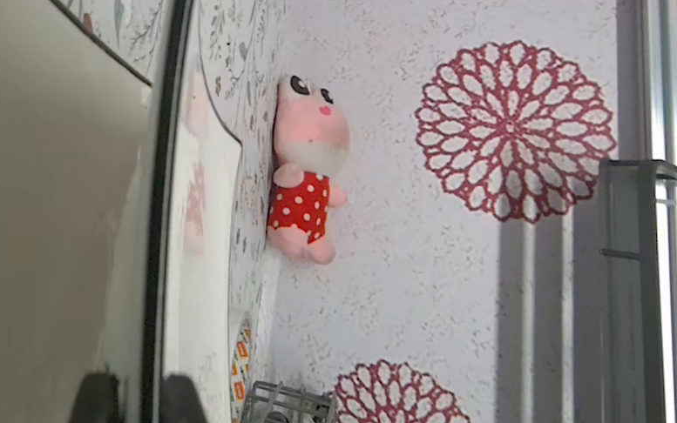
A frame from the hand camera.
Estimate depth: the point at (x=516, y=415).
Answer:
802 millimetres or so.
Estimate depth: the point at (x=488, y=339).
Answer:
808 millimetres or so.
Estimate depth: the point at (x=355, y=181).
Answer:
820 millimetres or so.
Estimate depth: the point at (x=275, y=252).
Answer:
812 millimetres or so.
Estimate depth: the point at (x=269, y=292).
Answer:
808 millimetres or so.
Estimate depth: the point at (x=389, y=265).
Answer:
815 millimetres or so.
